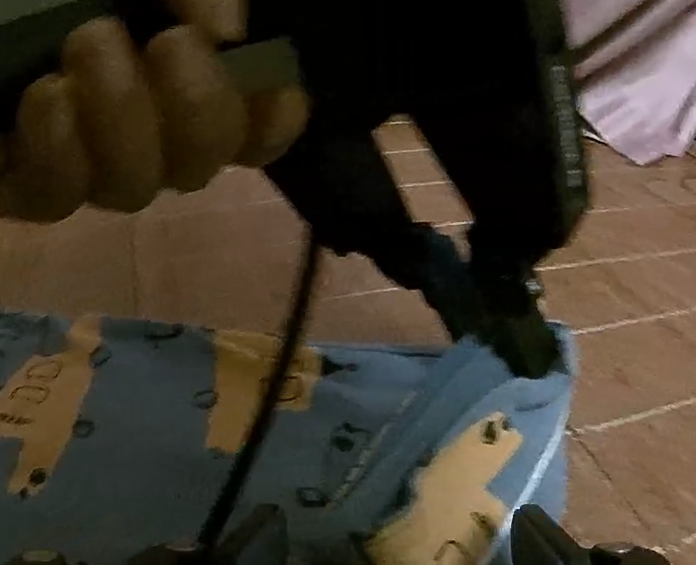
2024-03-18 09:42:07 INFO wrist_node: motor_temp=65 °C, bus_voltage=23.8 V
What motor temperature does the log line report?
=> 65 °C
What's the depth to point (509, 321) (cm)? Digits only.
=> 18.8
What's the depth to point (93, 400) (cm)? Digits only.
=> 23.1
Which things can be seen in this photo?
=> A hand, a dark gripper device, a black cable, a patterned blue cloth, a tiled floor and some pinkish material
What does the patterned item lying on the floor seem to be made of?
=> Fabric
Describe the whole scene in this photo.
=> A hand holds a dark gripper-like device whose jaws are pinching the edge of a blue cloth printed with tan cartoon shapes. The cloth lies on a reddish-brown tiled floor with pale lines, and a black cable hangs in front of it. Some pale pink or lilac material is visible in the upper right corner.
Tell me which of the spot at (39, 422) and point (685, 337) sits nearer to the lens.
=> spot at (39, 422)
